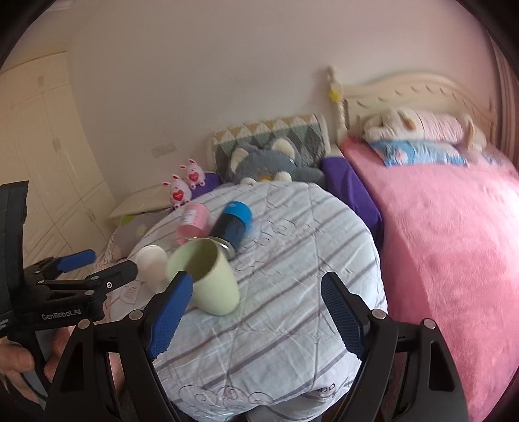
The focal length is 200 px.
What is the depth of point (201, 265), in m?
0.27
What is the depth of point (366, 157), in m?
0.91
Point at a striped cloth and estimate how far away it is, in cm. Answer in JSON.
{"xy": [274, 359], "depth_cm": 19.7}
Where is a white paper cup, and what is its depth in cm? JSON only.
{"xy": [150, 260], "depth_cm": 31.8}
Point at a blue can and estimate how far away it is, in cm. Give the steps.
Location: (233, 223)
Endpoints: (216, 221), (244, 235)
Size in pixels = sqrt((244 - 216)**2 + (235 - 221)**2) = 31 px
True size ~ 5.9 cm
Distance = focal length * true size / size in pixels = 200 * 5.9 / 31 = 38.1 cm
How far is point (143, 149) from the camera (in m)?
1.44
